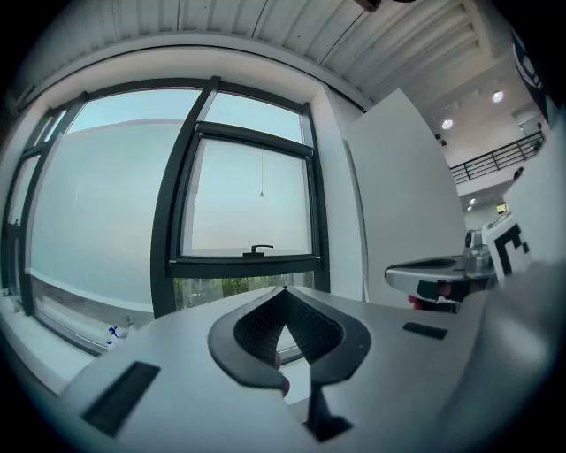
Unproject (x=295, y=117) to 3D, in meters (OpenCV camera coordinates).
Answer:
(0.124, -1.110, 1.158)

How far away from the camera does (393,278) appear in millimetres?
138

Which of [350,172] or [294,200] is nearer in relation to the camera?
[350,172]

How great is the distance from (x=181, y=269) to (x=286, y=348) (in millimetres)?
816

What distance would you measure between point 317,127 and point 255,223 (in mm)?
976

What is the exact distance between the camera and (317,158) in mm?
958

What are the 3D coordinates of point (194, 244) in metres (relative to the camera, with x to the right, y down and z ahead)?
(-0.472, 0.105, 0.624)

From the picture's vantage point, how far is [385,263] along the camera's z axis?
1.560 ft

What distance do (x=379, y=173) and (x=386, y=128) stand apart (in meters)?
0.229

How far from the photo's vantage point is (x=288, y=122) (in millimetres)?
1094

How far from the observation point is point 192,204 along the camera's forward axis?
65.0 centimetres

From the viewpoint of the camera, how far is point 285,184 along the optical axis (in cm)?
92.7

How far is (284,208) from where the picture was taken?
888mm

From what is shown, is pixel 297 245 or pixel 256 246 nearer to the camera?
pixel 256 246

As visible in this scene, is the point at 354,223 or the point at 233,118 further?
the point at 233,118

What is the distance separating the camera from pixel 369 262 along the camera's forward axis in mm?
549

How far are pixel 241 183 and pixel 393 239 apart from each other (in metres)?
0.846

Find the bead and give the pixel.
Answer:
(261, 195)
